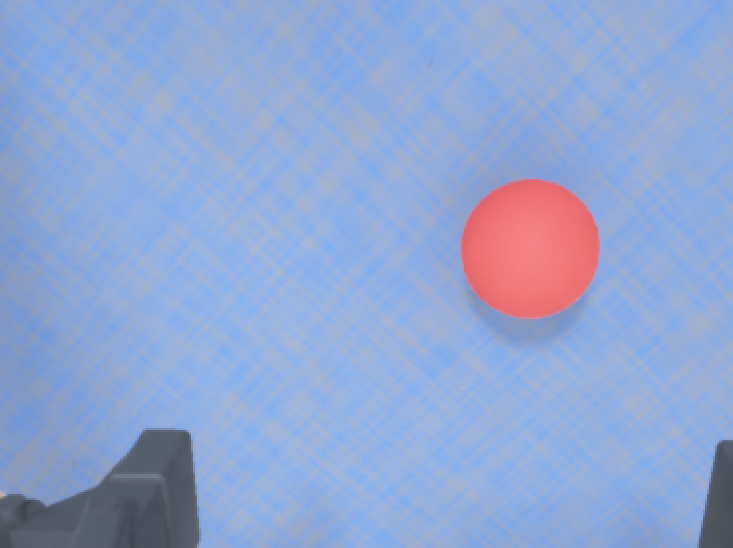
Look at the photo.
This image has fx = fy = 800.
> I'm aiming for the ball: left or right from here?
right
> I'm aiming for pixel x=665, y=454: left or right from here?
right
> I'm aiming for pixel x=404, y=490: left or right from here?
left
> I'm aiming for pixel x=376, y=450: left or right from here?
left
> How far must you still advance to be level with the ball?
Roughly 82 millimetres.
> how far ahead of the gripper tips is pixel x=376, y=450 along its axis
Around 123 millimetres to go.
> Vertically, in the tool's frame, how far is it from the tool tip's line to the ball?
Approximately 30 millimetres up.
